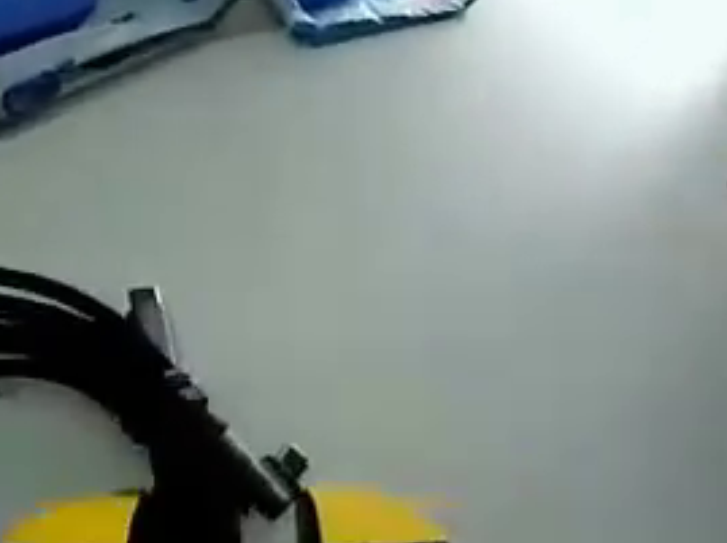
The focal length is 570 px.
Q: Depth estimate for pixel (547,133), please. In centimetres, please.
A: 25.2 centimetres
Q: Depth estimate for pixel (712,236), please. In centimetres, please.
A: 27.8 centimetres
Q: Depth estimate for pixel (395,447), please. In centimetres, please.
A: 15.0 centimetres
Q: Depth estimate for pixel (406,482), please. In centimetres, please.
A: 14.6 centimetres
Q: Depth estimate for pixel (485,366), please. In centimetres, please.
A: 17.4 centimetres
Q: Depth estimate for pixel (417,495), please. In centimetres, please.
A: 14.6 centimetres
